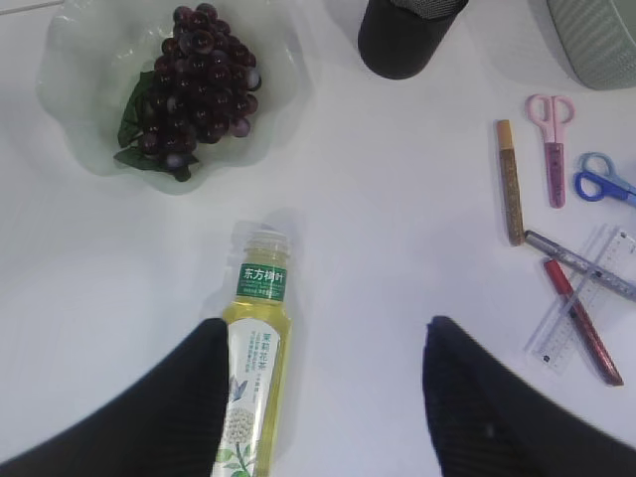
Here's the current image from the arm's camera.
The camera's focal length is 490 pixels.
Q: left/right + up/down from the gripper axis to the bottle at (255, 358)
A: To line the gripper up with the bottle at (255, 358) in its own frame, it should move 5 centimetres left and 16 centimetres down.
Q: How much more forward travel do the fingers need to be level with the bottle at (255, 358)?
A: The fingertips would draw level with the bottle at (255, 358) after a forward move of 22 centimetres.
